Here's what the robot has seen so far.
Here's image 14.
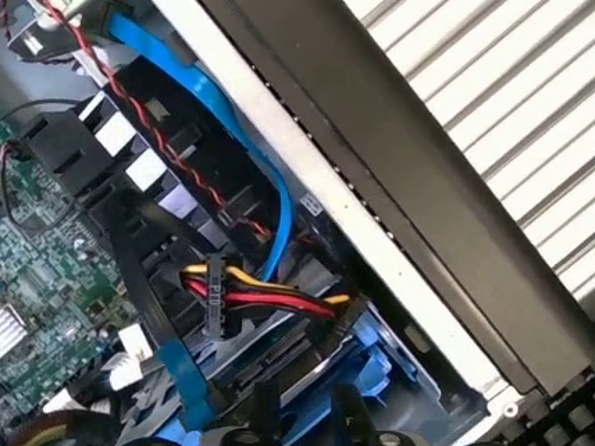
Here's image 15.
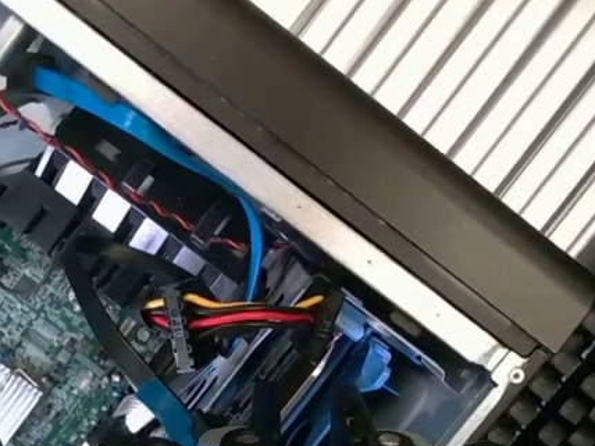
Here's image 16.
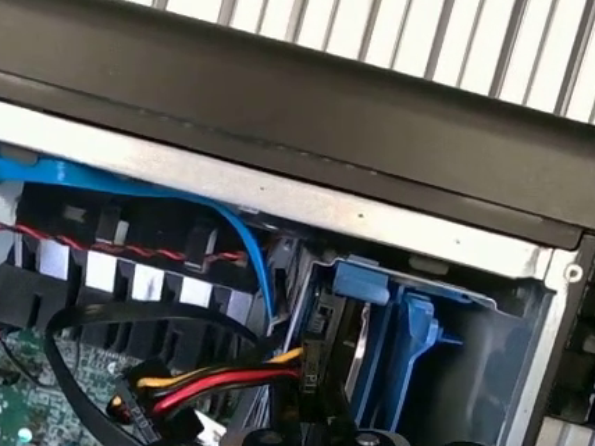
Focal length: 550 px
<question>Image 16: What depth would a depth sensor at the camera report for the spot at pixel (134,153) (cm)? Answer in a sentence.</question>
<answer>It's roughly 15.1 cm from the lens.</answer>
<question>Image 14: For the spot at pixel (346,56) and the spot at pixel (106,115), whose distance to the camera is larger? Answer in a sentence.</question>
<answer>The spot at pixel (106,115), it's more distant.</answer>
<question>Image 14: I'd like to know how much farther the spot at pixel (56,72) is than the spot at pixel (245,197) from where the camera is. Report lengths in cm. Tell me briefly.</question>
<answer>About 8.7 cm.</answer>
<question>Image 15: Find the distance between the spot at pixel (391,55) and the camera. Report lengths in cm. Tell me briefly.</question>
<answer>Estimated at 35.0 cm.</answer>
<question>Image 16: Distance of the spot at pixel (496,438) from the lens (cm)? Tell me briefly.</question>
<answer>Roughly 16.7 cm from the viewpoint.</answer>
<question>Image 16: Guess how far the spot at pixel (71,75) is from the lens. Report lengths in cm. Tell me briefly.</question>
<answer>Looks like 14.9 cm.</answer>
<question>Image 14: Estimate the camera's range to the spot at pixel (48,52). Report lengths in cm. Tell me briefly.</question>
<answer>18.3 cm from the camera.</answer>
